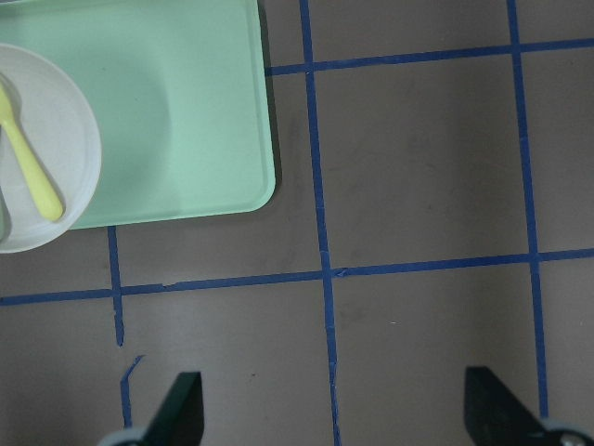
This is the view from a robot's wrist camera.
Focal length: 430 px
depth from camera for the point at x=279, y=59 approx. 48.9 centimetres
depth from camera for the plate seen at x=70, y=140 approx. 48.2 centimetres
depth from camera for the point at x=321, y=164 approx. 49.1 centimetres
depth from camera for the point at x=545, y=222 approx. 48.9 centimetres
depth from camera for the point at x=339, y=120 approx. 49.0 centimetres
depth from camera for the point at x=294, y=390 approx. 50.0 centimetres
